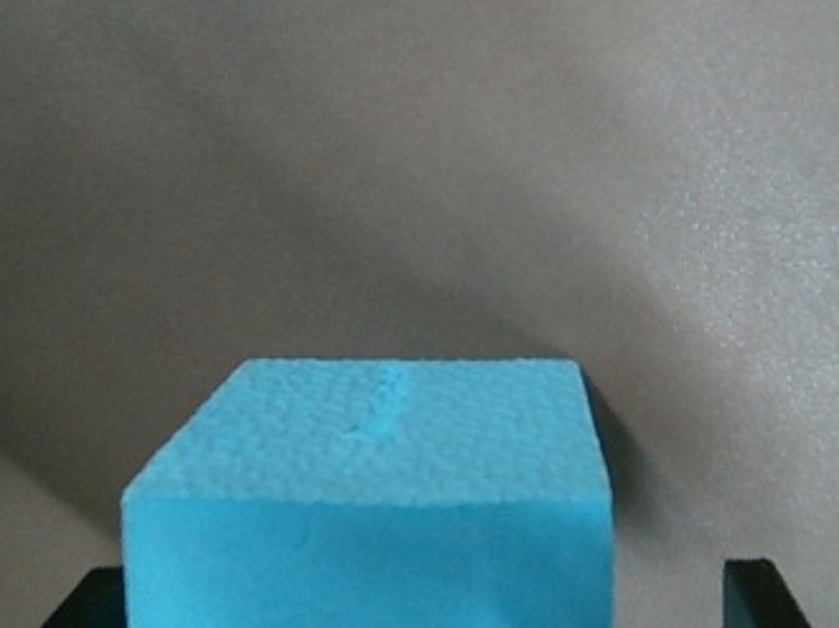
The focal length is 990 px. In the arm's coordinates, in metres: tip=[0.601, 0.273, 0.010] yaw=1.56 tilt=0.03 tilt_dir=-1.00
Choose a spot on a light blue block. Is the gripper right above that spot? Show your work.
Light blue block: at (369, 545)
Where the gripper would land: (437, 575)
Offset right in the picture ≈ -0.004 m
Offset up in the picture ≈ 0.026 m
Picture right, in the arm's axes = (cos(yaw), sin(yaw)) = (cos(1.56), sin(1.56)) = (0.011, 1.000)
Picture up, in the arm's axes = (-sin(yaw), cos(yaw)) = (-1.000, 0.011)
Move = offset right · picture right + offset up · picture up = -0.004 · (0.011, 1.000) + 0.026 · (-1.000, 0.011) = (-0.026, -0.004) m
Target = tip + move = (0.601, 0.273) + (-0.026, -0.004) = (0.575, 0.269) m
Distance to move = √((-0.026)² + (-0.004)²) = 0.026 m
Lined up (within 0.02 m)? 0.026 ≥ 0.02, so no
